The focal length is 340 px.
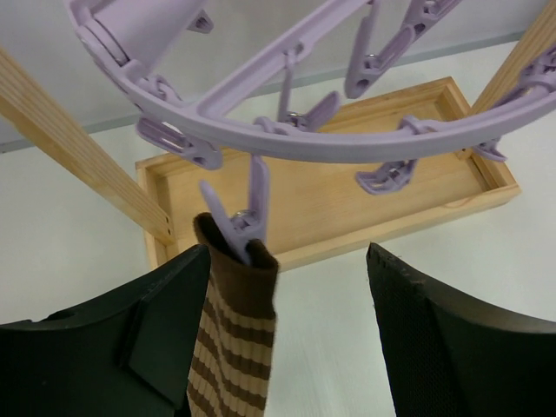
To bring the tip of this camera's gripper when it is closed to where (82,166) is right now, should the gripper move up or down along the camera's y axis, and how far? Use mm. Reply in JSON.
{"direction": "up", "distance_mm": 60}

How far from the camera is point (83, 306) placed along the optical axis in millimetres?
81

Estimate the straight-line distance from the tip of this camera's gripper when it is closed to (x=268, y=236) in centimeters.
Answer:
40.7

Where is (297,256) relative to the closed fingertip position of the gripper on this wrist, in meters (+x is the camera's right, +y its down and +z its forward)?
(0.021, 0.049, 0.340)

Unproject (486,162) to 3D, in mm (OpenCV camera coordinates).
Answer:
(329, -74, 543)

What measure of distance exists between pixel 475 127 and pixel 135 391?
158 millimetres

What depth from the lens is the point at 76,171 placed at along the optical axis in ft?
1.063

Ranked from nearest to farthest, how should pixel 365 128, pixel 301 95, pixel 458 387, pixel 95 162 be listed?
pixel 458 387, pixel 95 162, pixel 365 128, pixel 301 95

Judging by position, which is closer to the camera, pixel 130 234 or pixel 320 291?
pixel 320 291

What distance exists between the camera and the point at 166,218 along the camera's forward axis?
54.5 centimetres

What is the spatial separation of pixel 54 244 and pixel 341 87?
0.601 m

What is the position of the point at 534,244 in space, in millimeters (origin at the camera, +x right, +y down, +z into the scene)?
(397, 56, 528)

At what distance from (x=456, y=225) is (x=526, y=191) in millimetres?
141

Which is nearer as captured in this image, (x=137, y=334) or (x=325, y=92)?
(x=137, y=334)

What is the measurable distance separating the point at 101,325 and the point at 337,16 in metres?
0.187

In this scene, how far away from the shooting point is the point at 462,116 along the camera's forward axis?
57.0cm

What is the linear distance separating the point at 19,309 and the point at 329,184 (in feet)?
1.778

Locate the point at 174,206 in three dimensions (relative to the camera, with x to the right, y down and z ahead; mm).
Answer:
(-186, -5, 584)

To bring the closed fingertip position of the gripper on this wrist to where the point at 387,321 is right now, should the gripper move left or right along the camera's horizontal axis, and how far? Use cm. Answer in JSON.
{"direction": "right", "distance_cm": 3.5}

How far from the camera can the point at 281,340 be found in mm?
498

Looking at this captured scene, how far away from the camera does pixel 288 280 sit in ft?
1.737

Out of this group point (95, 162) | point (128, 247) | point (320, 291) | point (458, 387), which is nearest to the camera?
point (458, 387)

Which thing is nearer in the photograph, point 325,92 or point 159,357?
point 159,357

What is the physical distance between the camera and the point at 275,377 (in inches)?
18.90

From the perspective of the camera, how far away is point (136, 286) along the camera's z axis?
0.319 feet

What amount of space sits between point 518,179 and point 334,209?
1.046 feet

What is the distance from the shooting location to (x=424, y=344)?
0.280 feet
